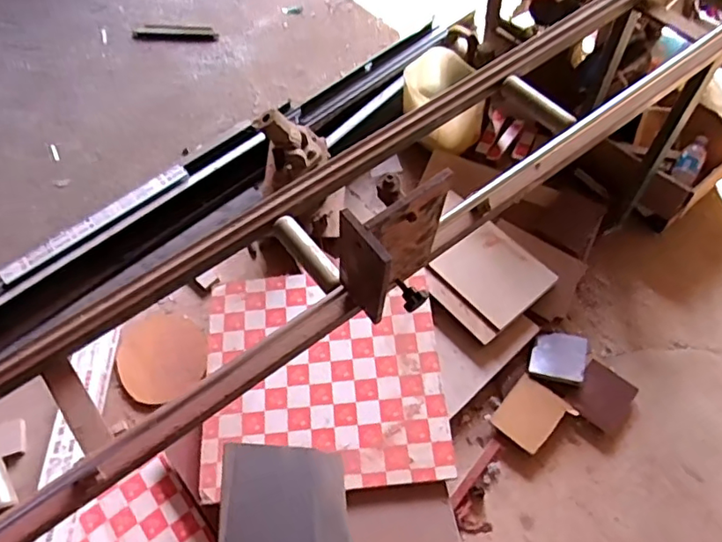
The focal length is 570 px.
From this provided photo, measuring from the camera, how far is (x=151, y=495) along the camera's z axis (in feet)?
4.319

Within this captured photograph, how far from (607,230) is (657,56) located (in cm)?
65.2

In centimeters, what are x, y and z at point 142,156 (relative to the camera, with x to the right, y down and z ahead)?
(-77.7, -40.8, 202.5)

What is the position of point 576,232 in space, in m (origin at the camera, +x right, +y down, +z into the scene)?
(0.632, -0.112, 1.674)

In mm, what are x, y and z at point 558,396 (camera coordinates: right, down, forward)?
(480, 305, 1386)

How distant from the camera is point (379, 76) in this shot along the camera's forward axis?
1.875 m

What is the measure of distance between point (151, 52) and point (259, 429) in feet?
5.868

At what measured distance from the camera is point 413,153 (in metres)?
1.864

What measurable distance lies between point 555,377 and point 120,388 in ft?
3.671

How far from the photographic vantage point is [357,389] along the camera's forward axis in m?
1.306

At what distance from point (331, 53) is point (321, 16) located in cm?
27.8

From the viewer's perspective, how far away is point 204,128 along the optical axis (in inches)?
81.61

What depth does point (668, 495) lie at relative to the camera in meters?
1.302

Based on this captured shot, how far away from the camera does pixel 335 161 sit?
96.1 centimetres

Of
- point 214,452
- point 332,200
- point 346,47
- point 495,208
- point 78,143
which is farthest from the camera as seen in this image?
point 346,47

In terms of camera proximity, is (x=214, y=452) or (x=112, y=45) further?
(x=112, y=45)

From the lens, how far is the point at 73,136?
2.080 meters

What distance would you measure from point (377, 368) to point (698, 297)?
0.874 m

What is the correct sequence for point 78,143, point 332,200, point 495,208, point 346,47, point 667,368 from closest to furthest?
point 495,208, point 667,368, point 332,200, point 78,143, point 346,47

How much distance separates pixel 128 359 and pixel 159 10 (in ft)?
5.703

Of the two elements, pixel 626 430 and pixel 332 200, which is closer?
pixel 626 430

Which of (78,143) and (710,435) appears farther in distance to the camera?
(78,143)

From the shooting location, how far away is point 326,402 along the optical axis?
1300 mm
